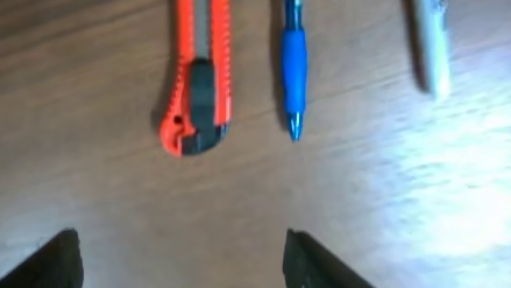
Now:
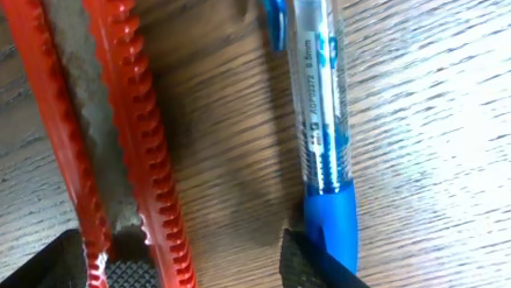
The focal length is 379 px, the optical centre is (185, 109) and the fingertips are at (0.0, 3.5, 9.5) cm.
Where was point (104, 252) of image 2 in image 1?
[188, 64]
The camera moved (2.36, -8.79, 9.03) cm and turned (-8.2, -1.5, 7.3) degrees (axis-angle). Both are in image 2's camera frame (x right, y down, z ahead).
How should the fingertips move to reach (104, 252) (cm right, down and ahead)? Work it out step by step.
In image 1: (188, 64)
Lens distortion: small
With the camera's turn undone = (188, 64) rotated by (8.2, 1.5, -7.3) degrees = (189, 7)
Disparity in y = 7 - 252 = -245 px
Pixels from centre = 7 - 109 = -102 px
Depth = (focal length * move down - pixels from centre * move ahead) / disparity = (379 * (-8.79) - (-102) * 9.03) / (-245) = (-3331.41 - (-921.06)) / (-245) = -2410.35 / (-245) = 9.8 cm
Right of the camera = (x - centre x) * depth / focal length = (104 - 185) * 9.8 / 379 = -2.1 cm
Down from the camera = (y - centre y) * depth / focal length = (252 - 109) * 9.8 / 379 = 3.7 cm
Offset = (right, down, depth) - fingertips = (-2.1, 3.7, 9.8) - (0.0, 3.5, 9.5) = (-2.1, 0.2, 0.3) cm
Between the fingers? maybe
